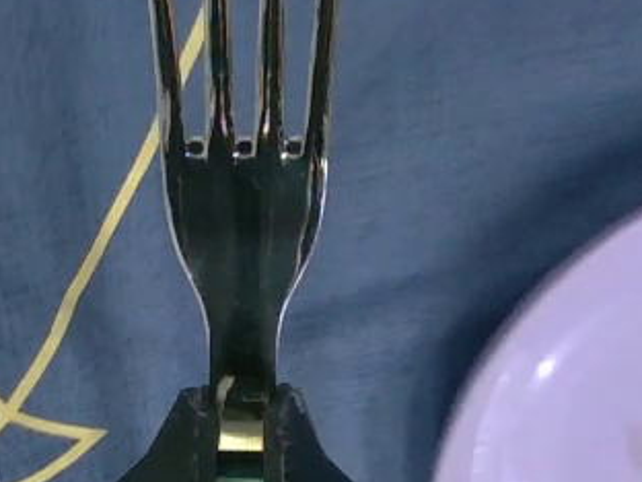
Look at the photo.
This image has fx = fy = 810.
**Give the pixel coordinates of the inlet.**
I can't find the inlet in this picture.

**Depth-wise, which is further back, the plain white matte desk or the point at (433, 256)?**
I'd need a view that shows the plain white matte desk, and this one doesn't.

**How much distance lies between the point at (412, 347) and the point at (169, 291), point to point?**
roughly 2.8 inches

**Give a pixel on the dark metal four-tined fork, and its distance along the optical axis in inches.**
(250, 233), 4.8 inches

